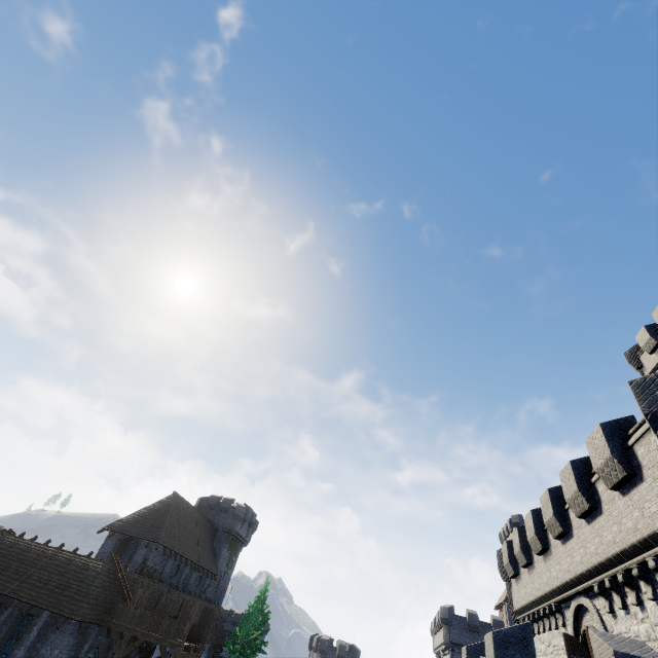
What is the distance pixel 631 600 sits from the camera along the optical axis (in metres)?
10.7

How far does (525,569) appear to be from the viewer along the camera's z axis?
1953cm

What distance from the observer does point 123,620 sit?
75.1 ft

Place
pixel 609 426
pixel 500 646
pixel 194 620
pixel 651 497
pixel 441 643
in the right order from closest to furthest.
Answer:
pixel 651 497 < pixel 500 646 < pixel 609 426 < pixel 194 620 < pixel 441 643

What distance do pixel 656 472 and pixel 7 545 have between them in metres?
42.2

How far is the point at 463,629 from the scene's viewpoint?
140ft

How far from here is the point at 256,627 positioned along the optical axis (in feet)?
131

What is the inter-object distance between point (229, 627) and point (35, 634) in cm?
5321

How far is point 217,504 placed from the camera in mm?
48844

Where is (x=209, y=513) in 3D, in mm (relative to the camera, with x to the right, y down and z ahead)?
(-17521, 26995, 48125)

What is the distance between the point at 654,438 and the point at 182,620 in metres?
28.7

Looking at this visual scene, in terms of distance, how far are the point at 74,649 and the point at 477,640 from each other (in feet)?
147

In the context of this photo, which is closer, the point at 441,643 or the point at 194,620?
the point at 194,620

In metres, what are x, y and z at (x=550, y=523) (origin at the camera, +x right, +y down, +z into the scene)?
(10.40, 9.14, 15.44)

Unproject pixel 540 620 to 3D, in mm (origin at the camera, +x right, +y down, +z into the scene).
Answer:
(11389, 15712, 17734)

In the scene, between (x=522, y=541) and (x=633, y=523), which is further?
(x=522, y=541)

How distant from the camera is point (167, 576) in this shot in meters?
34.4

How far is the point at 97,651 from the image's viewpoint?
77.2ft

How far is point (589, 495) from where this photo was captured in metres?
12.8

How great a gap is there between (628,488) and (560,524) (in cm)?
530

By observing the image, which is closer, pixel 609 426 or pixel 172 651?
pixel 609 426

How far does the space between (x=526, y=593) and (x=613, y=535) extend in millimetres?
11418

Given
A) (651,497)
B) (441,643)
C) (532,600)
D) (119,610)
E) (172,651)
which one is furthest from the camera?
(441,643)
